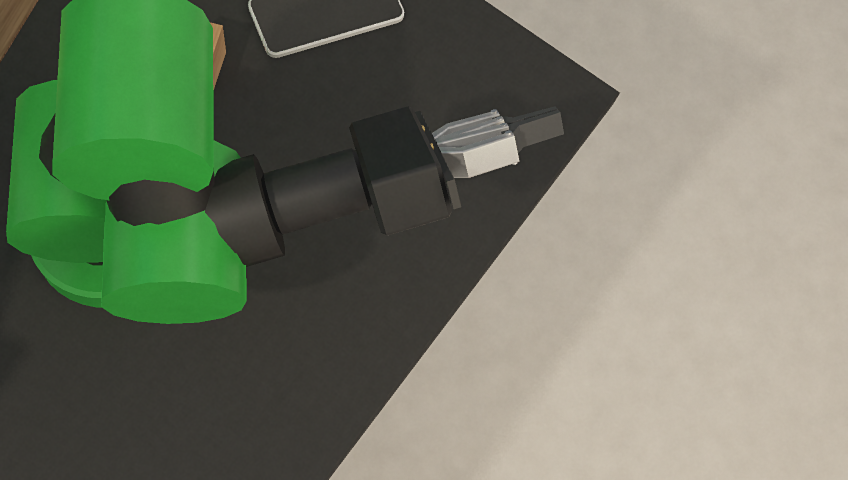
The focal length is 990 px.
What distance is there between pixel (164, 83) and pixel (495, 362) (mm)?
=> 1303
nearer the camera? pixel (626, 261) or pixel (127, 72)
=> pixel (127, 72)
Find the distance between pixel (127, 72) and pixel (626, 261). Measure in mm.
=> 1465
